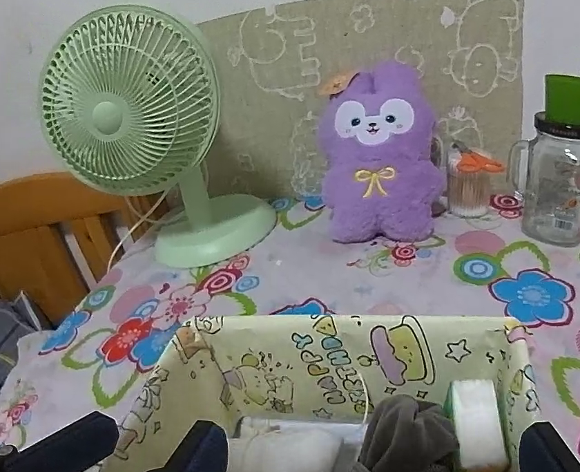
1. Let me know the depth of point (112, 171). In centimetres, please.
43.5 cm
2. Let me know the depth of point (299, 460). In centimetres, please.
19.2 cm
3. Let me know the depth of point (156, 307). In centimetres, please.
46.0 cm
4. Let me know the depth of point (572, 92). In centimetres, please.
33.7 cm
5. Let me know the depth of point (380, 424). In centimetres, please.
17.5 cm
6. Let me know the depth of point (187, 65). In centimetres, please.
38.2 cm
